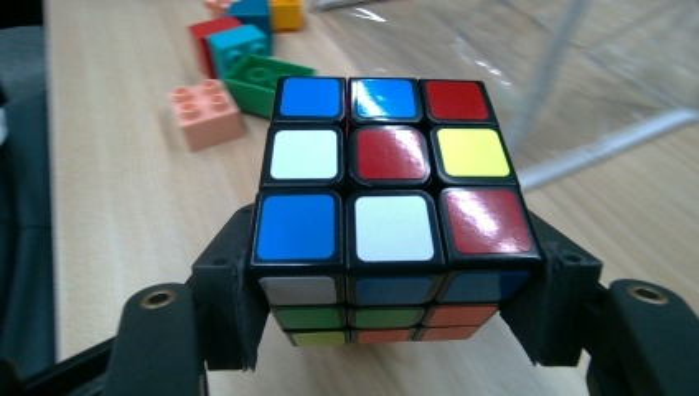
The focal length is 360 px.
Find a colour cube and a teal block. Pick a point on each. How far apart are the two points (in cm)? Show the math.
Colour cube: at (394, 251), depth: about 6.8 cm
Teal block: at (239, 42), depth: about 22.5 cm
Difference in the image plane: about 13.3 cm
Depth difference = 22.5 - 6.8 = 15.7 cm
Total distance = sqrt(difference in the image plane^2 + depth difference^2) = sqrt(13.3^2 + 15.7^2) = 20.6 cm
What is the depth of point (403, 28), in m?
0.311
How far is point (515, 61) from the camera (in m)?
0.286
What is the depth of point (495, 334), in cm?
14.8
